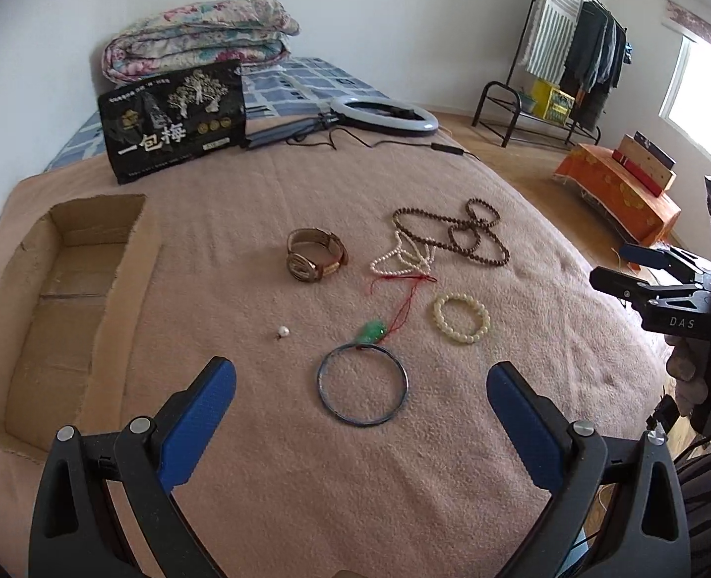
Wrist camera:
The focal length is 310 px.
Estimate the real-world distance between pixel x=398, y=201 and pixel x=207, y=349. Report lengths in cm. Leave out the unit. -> 29.7
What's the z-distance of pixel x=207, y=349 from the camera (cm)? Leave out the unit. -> 22.3
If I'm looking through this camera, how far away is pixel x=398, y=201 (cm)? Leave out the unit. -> 39.4
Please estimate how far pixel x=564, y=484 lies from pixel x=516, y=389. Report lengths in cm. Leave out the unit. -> 4.2
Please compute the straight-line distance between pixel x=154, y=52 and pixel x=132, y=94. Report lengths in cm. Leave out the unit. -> 74.1
